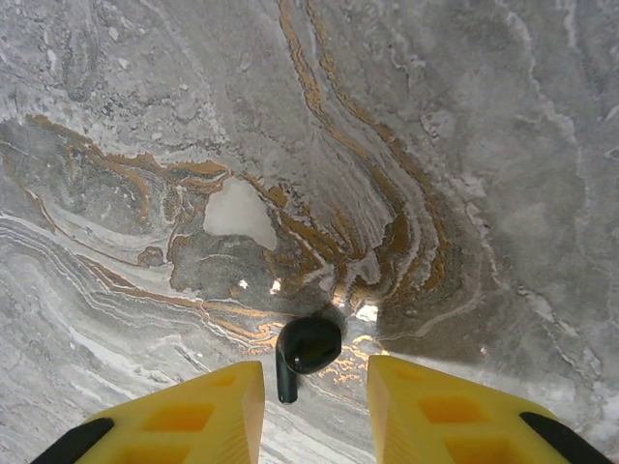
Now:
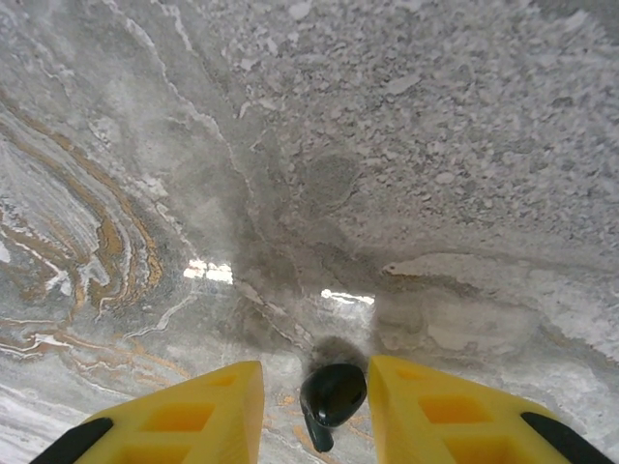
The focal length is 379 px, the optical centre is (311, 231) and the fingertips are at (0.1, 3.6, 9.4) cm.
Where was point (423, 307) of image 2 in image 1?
out of view
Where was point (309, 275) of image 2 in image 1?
out of view
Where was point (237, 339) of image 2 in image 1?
[506, 357]
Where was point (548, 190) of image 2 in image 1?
out of view
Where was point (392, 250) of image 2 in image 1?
out of view
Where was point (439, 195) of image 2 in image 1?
out of view
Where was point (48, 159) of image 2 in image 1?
[361, 150]
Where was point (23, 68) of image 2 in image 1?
[371, 57]
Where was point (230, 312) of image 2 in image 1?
[509, 327]
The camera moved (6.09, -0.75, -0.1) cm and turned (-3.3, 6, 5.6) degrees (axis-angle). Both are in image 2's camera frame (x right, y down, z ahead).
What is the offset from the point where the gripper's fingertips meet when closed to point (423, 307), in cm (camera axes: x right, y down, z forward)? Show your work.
Same point in image 1: out of view, so can't triangulate
Depth by eye ≈ 8.9 cm
Right of the camera = (x - centre x) · depth / focal length = (423 - 311) · 8.9 / 379 = 2.6 cm
Down from the camera = (y - centre y) · depth / focal length = (307 - 231) · 8.9 / 379 = 1.8 cm
Offset = (right, down, depth) - fingertips = (2.6, 1.8, 8.9) - (0.1, 3.6, 9.4) = (2.5, -1.8, -0.5) cm
Between the fingers? maybe
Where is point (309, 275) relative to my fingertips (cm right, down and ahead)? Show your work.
Same point in image 1: out of view, so can't triangulate
Depth by eye ≈ 9.0 cm
Right of the camera = (x - centre x) · depth / focal length = (309 - 311) · 9.0 / 379 = 0.0 cm
Down from the camera = (y - centre y) · depth / focal length = (275 - 231) · 9.0 / 379 = 1.0 cm
Offset = (right, down, depth) - fingertips = (0.0, 1.0, 9.0) - (0.1, 3.6, 9.4) = (-0.1, -2.6, -0.4) cm
Between the fingers? no
